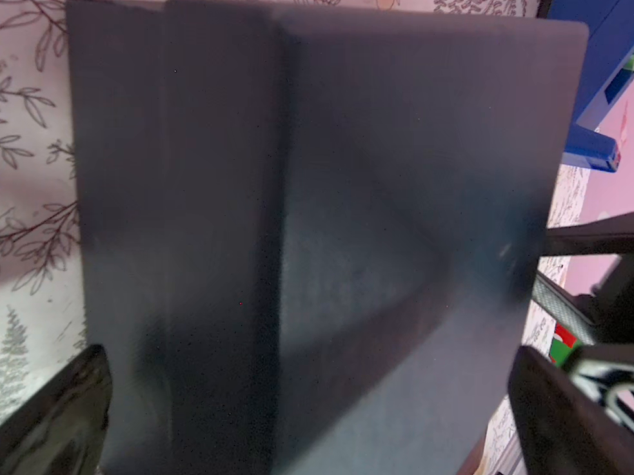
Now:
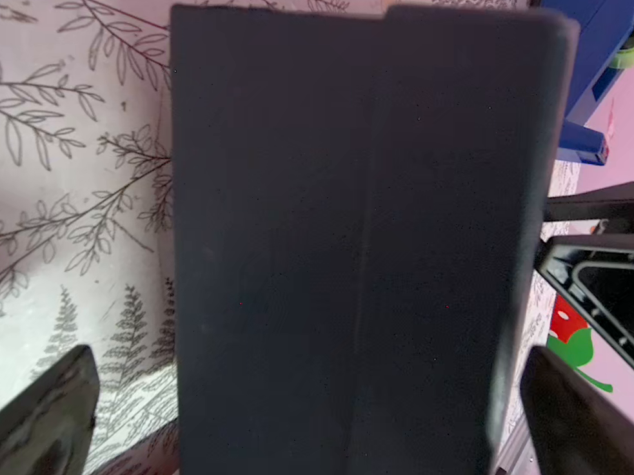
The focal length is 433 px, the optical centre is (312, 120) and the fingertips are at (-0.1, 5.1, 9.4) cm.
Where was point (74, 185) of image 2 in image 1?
[21, 198]
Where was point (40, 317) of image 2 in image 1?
out of view
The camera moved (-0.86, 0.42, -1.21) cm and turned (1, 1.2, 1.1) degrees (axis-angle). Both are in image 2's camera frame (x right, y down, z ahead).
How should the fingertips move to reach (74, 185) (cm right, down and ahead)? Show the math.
Match in image 1: (21, 198)
Lens distortion: small
Without the rotation = (21, 198) rotated by (-1, -1.2, -1.1) degrees = (8, 213)
Shift in x = 8 - 74 = -66 px
Pixels from centre = 8 - 312 = -304 px
Depth = (focal length · move right - pixels from centre · move ahead) / shift = (433 · (-0.86) - (-304) · (-1.21)) / (-66) = (-372.38 - 367.84) / (-66) = -740.22 / (-66) = 11.2 cm
Right of the camera = (x - centre x) · depth / focal length = (74 - 312) · 11.2 / 433 = -6.2 cm
Down from the camera = (y - centre y) · depth / focal length = (185 - 120) · 11.2 / 433 = 1.7 cm
From the fingertips = (right, down, depth) - fingertips = (-6.2, 1.7, 11.2) - (-0.1, 5.1, 9.4) = (-6.1, -3.4, 1.8) cm
Between the fingers? no
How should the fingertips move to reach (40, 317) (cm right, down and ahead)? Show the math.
Match in image 1: out of view, so can't triangulate
Estimated depth ≈ 11.1 cm
Right of the camera ≈ -7.0 cm
Down from the camera ≈ 4.7 cm
From the fingertips = (right, down, depth) - fingertips = (-7.0, 4.7, 11.1) - (-0.1, 5.1, 9.4) = (-6.9, -0.4, 1.7) cm
Between the fingers? no
